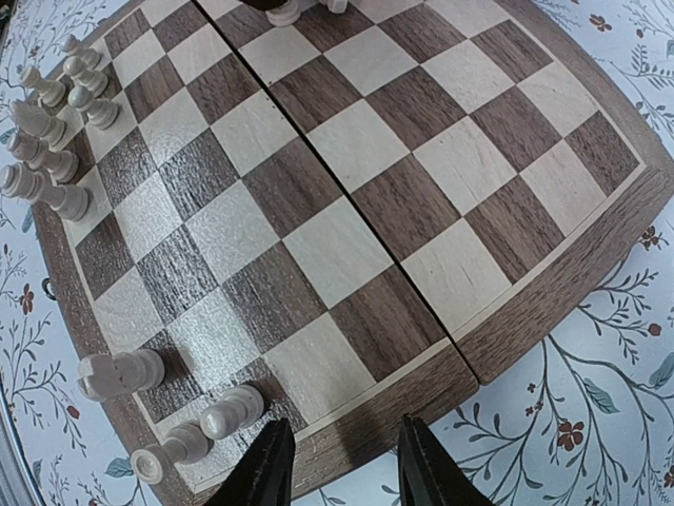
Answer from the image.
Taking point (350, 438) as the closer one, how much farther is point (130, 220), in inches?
by 1.0 inches
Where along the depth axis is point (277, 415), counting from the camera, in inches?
The camera is 4.7 inches from point (277, 415).
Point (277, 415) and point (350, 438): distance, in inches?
My estimate is 1.1 inches.
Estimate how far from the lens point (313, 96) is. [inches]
Depth: 5.4 inches.
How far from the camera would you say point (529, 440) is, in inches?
Estimated at 5.1 inches.
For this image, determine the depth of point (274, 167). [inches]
Somewhere near 5.3 inches.
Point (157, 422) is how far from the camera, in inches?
4.9 inches.
